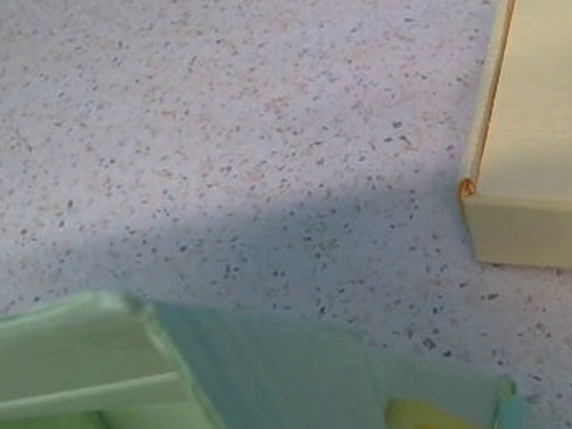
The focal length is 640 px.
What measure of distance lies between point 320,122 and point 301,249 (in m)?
0.069

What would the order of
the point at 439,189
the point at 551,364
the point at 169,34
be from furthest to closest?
the point at 169,34 → the point at 439,189 → the point at 551,364

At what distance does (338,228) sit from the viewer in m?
0.265

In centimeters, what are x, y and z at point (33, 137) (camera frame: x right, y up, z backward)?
(-14.2, 4.4, -38.2)

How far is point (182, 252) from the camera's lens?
0.290 m

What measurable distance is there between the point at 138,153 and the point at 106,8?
0.146 m

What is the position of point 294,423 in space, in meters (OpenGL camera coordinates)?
(0.001, -0.021, -0.065)

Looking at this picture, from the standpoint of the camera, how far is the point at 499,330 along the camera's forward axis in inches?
8.43

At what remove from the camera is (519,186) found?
0.196 m

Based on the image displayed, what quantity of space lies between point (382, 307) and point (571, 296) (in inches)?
2.68

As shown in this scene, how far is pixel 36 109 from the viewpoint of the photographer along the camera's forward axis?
39.6 centimetres

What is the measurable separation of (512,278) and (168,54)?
24.6 cm

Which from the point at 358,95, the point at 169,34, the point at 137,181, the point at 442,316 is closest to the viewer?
the point at 442,316

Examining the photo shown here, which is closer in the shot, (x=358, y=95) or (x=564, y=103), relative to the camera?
(x=564, y=103)

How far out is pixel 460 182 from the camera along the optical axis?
0.668ft

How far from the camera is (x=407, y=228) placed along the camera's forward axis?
251 mm

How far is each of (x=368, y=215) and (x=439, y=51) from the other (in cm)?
9.5

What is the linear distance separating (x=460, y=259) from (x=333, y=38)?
15.2 cm

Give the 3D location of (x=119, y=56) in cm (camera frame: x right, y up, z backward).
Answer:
(-9.9, 9.5, -39.7)

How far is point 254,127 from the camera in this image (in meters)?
0.317

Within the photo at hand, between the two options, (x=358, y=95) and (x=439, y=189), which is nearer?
(x=439, y=189)

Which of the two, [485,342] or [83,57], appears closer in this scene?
[485,342]

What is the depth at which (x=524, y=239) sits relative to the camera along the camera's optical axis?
20.7cm
